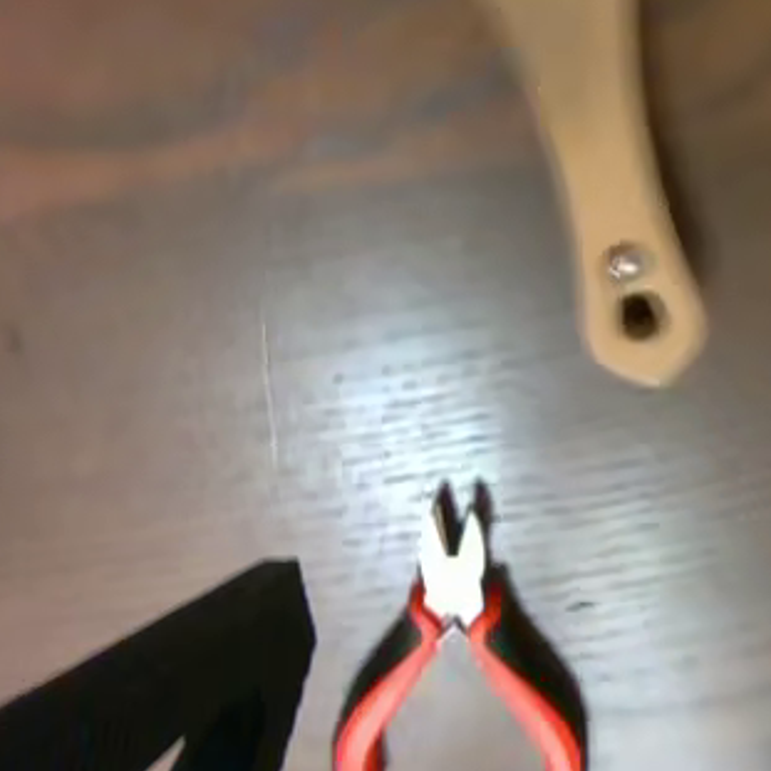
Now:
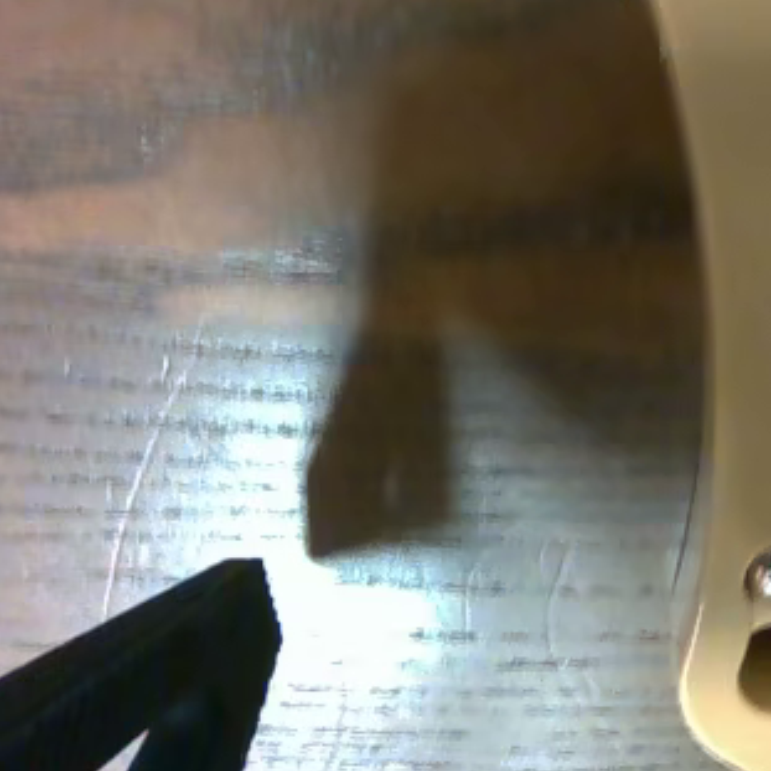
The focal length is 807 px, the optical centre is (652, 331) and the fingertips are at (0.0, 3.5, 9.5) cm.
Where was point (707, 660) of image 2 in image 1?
[599, 319]
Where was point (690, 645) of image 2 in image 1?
[587, 315]
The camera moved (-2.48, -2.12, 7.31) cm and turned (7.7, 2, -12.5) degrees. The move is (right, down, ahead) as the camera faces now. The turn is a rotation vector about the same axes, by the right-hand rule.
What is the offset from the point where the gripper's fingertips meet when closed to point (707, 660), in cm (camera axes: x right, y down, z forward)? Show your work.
In image 1: (599, 319)
Lens distortion: small
With the camera's turn undone = (599, 319) rotated by (-7.7, -2, 12.5) degrees = (562, 413)
Disparity in y = 413 - 660 = -247 px
Pixels from centre = 413 - 331 = 82 px
Depth = (focal length * move down - pixels from centre * move ahead) / disparity = (807 * (-2.12) - 82 * 7.31) / (-247) = (-1710.84 - 599.42) / (-247) = -2310.26 / (-247) = 9.4 cm
Right of the camera = (x - centre x) * depth / focal length = (707 - 652) * 9.4 / 807 = 0.6 cm
Down from the camera = (y - centre y) * depth / focal length = (660 - 331) * 9.4 / 807 = 3.8 cm
From the fingertips = (right, down, depth) - fingertips = (0.6, 3.8, 9.4) - (0.0, 3.5, 9.5) = (0.6, 0.3, -0.1) cm
Between the fingers? yes
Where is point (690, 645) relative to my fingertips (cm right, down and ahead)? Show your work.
In image 1: (587, 315)
Lens distortion: small
With the camera's turn undone = (587, 315) rotated by (-7.7, -2, 12.5) degrees = (552, 406)
Disparity in y = 406 - 645 = -239 px
Pixels from centre = 406 - 331 = 75 px
Depth = (focal length * move down - pixels from centre * move ahead) / disparity = (807 * (-2.12) - 75 * 7.31) / (-239) = (-1710.84 - 548.25) / (-239) = -2259.09 / (-239) = 9.5 cm
Right of the camera = (x - centre x) * depth / focal length = (690 - 652) * 9.5 / 807 = 0.4 cm
Down from the camera = (y - centre y) * depth / focal length = (645 - 331) * 9.5 / 807 = 3.7 cm
From the fingertips = (right, down, depth) - fingertips = (0.4, 3.7, 9.5) - (0.0, 3.5, 9.5) = (0.4, 0.2, 0.0) cm
Between the fingers? yes
